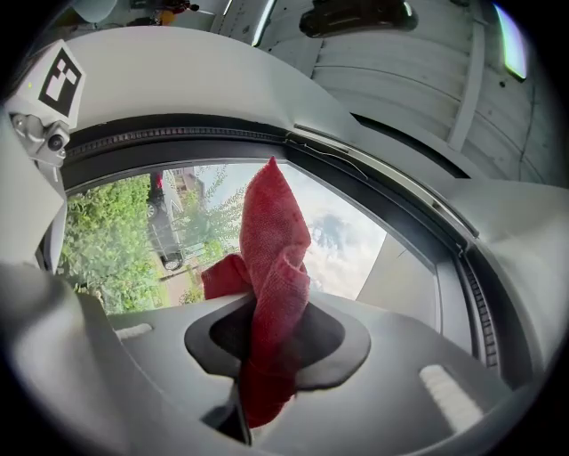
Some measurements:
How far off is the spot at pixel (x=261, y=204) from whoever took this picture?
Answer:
~84 mm
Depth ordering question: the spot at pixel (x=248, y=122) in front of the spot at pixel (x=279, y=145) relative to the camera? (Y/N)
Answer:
Y
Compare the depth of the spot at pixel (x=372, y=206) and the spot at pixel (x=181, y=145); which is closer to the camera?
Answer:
The spot at pixel (x=181, y=145)
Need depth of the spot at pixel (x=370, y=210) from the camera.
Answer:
~366 mm
